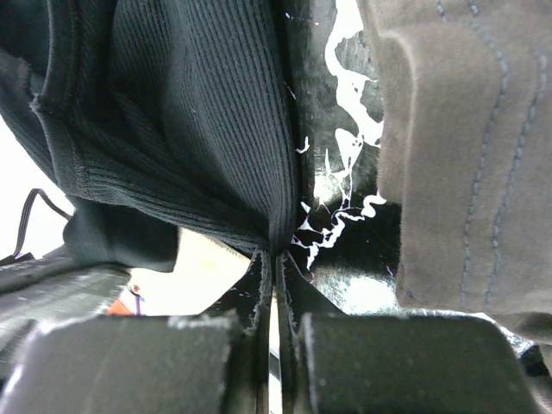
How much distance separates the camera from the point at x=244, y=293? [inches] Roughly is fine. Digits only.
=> 4
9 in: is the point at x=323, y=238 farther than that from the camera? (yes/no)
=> no
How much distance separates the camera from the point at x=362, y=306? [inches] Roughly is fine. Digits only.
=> 5
